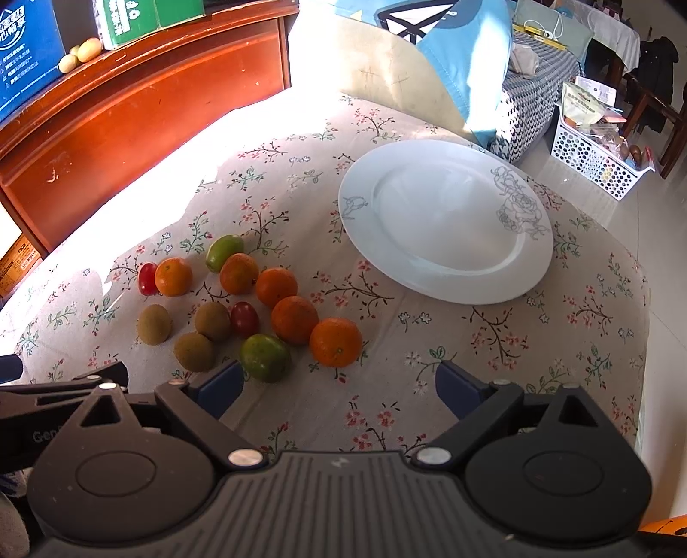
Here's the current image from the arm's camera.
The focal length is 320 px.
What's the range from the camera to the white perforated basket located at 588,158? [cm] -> about 81.9 cm
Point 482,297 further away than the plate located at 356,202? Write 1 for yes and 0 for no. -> 0
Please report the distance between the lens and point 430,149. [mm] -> about 315 mm
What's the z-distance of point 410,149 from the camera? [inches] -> about 12.4 in
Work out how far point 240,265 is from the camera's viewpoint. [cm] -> about 22.4 cm
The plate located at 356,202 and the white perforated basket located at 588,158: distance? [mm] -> about 1114 mm
